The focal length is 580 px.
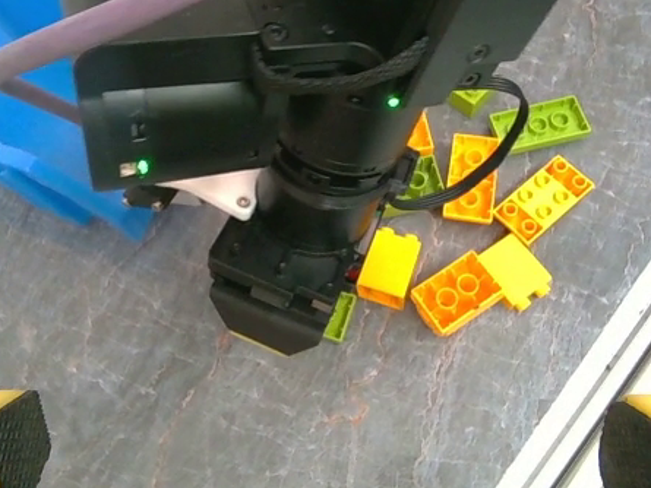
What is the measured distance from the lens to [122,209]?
0.369 metres

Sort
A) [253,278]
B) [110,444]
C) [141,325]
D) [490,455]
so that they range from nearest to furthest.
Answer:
[253,278] → [490,455] → [110,444] → [141,325]

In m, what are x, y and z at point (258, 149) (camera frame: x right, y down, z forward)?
(-0.022, -0.031, 0.188)

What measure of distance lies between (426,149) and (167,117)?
0.862 ft

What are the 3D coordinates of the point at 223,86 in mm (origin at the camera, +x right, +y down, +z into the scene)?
(-31, -47, 169)

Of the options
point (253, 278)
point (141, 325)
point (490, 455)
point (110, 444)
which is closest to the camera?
point (253, 278)

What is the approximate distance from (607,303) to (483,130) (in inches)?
5.81

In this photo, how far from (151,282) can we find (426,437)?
21.3cm

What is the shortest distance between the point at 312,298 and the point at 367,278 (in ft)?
0.345

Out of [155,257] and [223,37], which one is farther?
[155,257]

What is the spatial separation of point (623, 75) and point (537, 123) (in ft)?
0.276

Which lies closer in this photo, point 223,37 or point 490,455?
point 223,37

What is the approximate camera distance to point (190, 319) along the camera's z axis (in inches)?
15.69

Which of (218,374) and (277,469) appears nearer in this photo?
(277,469)

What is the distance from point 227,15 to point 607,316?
316 mm

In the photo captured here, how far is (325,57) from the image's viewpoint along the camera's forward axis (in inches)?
6.39

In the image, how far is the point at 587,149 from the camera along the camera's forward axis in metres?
0.411

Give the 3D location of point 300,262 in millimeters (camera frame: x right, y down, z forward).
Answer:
(-11, 8, 259)

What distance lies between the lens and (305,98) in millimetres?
193

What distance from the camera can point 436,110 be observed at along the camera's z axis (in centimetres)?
43.6

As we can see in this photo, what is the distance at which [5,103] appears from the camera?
1.585 feet

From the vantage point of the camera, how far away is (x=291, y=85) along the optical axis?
16.6 centimetres

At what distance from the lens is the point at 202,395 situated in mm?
380
